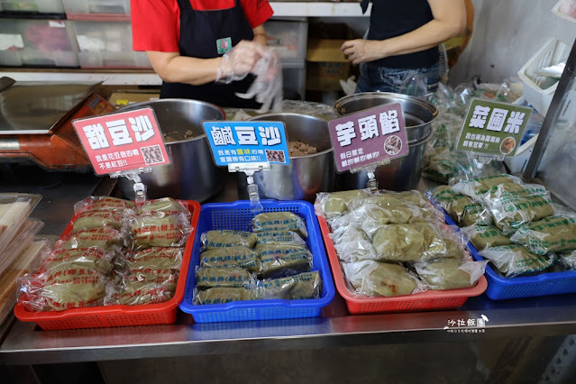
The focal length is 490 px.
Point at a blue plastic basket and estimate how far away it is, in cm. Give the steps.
Pixel: (258, 306)
Edges: (191, 267), (326, 263)
Span in pixels = √((326 − 191)² + (267 − 263)²) = 135 px
Physical span ≈ 25.6 cm
Depth = focal length × physical span / span in pixels = 490 × 25.6 / 135 = 92.9 cm
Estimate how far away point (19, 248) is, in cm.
99.3
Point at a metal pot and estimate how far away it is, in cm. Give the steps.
Pixel: (181, 152)
Edges: (178, 197), (186, 99)
Span in pixels = √((186 − 178)² + (197 − 99)²) = 98 px
Physical span ≈ 23.1 cm
Depth = focal length × physical span / span in pixels = 490 × 23.1 / 98 = 115.5 cm
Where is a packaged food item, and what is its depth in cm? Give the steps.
Pixel: (516, 260)
Edges: (480, 253), (552, 264)
Span in pixels = √((552 − 480)² + (264 − 253)²) = 73 px
Physical span ≈ 14.0 cm
Depth = focal length × physical span / span in pixels = 490 × 14.0 / 73 = 94.0 cm
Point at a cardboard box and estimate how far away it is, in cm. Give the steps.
Pixel: (325, 65)
Edges: (324, 90), (326, 39)
Span in pixels = √((326 − 324)² + (90 − 39)²) = 51 px
Physical span ≈ 28.7 cm
Depth = focal length × physical span / span in pixels = 490 × 28.7 / 51 = 275.7 cm
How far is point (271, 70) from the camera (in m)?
1.257
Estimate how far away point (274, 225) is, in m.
1.065
